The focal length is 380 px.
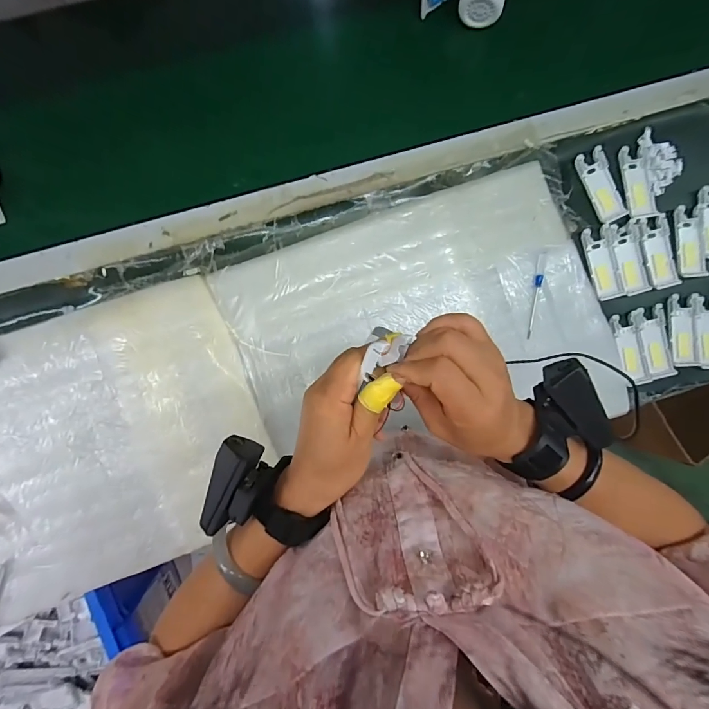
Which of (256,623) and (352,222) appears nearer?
(256,623)

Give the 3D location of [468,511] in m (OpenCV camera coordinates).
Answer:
(0.082, 0.114, 0.277)

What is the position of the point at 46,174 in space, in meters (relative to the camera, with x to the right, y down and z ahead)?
(-0.454, -0.266, 0.564)

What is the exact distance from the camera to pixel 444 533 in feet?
0.880

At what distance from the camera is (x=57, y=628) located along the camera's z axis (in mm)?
612

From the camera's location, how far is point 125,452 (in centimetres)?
50.9

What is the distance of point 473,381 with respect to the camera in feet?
0.826

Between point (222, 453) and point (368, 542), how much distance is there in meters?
0.124

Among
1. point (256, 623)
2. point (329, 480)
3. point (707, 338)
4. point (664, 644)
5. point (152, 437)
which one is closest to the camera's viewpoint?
point (664, 644)

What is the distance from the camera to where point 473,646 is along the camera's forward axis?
0.640ft

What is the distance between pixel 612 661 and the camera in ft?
0.613

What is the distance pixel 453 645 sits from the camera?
198mm

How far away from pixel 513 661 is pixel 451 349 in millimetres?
169

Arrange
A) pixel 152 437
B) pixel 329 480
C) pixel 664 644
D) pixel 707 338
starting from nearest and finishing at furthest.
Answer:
pixel 664 644 < pixel 329 480 < pixel 152 437 < pixel 707 338

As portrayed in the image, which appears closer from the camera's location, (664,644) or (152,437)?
(664,644)

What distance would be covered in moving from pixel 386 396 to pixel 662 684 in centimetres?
19.2

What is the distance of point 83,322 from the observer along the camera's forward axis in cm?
50.6

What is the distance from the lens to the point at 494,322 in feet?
1.773

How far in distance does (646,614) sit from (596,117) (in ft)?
2.067

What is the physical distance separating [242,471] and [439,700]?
17.4cm

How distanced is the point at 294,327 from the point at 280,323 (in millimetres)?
20

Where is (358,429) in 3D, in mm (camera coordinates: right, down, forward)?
(3, 53, 270)
